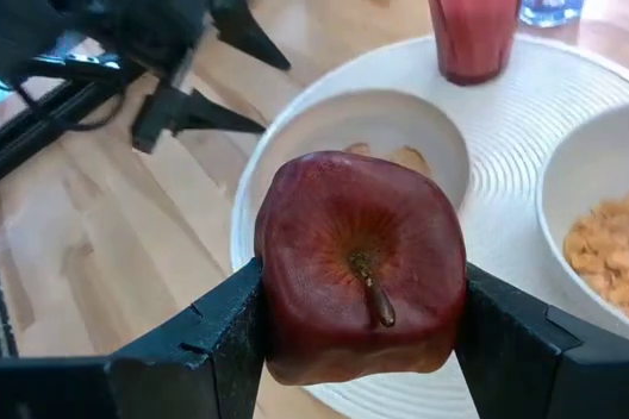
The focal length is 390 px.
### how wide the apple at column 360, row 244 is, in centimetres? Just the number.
5

